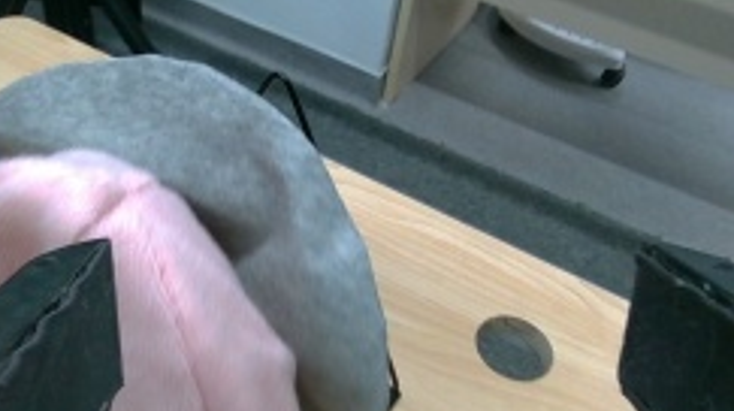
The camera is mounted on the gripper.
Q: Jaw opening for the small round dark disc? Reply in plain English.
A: roughly 49 millimetres
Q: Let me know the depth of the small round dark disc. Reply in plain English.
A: 417 millimetres.
